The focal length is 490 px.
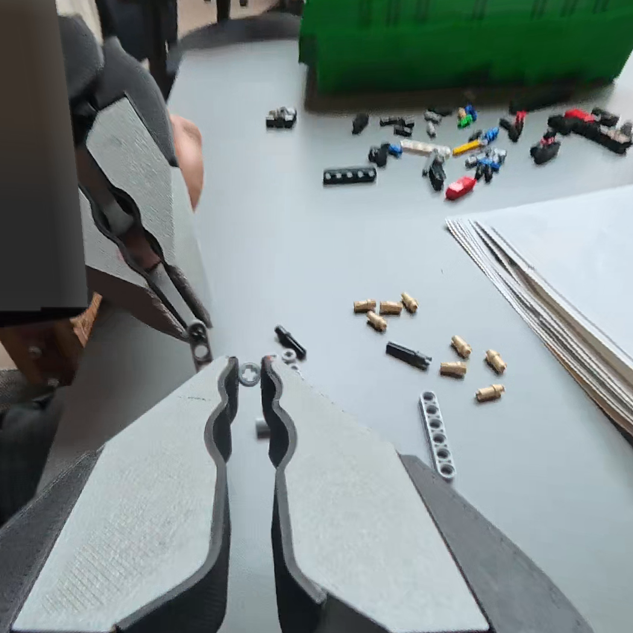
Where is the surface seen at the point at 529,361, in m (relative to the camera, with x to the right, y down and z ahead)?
(0.103, 0.026, 0.258)

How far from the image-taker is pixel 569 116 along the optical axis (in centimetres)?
45.4

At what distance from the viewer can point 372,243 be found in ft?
1.108

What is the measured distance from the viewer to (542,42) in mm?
499

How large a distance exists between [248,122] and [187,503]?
461 mm

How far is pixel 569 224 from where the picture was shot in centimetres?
34.7

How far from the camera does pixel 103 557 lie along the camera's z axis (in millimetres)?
64

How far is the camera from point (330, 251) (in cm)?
33.1

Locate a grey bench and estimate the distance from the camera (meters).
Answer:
(299, 230), 0.350 meters

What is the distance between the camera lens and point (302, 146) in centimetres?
44.6

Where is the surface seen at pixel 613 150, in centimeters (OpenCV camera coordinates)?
(21.3, -11.3, 42.4)

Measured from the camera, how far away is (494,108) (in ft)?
1.597
